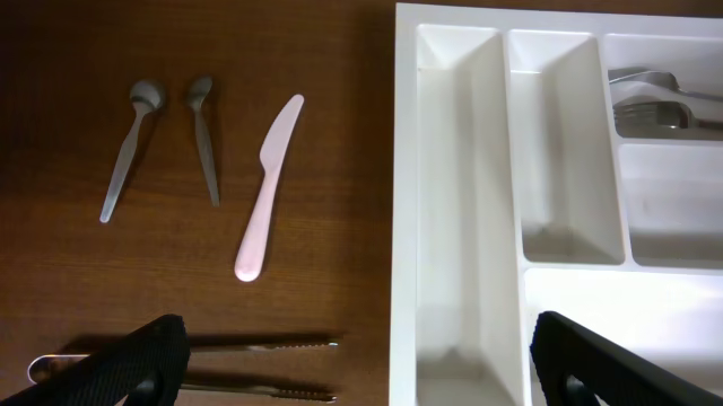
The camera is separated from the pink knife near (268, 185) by 0.318 metres.
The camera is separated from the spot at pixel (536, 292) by 0.298 metres.
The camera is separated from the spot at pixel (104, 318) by 0.292 metres.
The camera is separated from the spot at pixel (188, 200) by 0.316 metres.
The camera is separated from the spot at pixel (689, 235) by 0.319 metres.
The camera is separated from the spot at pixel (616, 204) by 0.276 metres.
